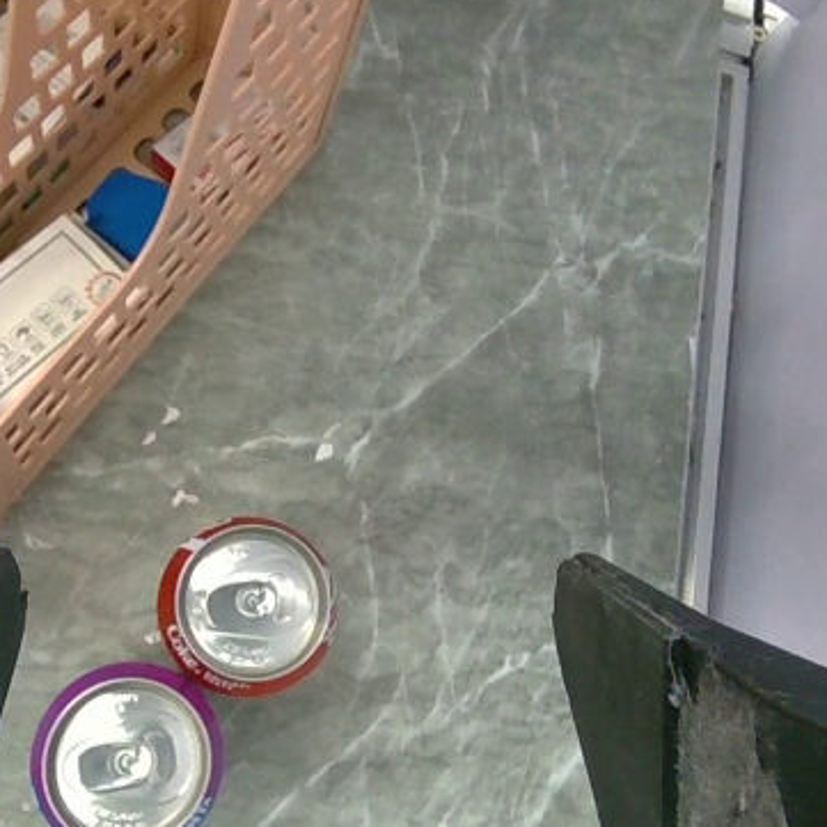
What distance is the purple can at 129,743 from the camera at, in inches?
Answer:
11.5in
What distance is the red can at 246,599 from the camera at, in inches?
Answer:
12.3in
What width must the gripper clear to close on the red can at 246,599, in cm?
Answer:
6.1cm
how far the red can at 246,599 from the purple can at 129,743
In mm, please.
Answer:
60mm
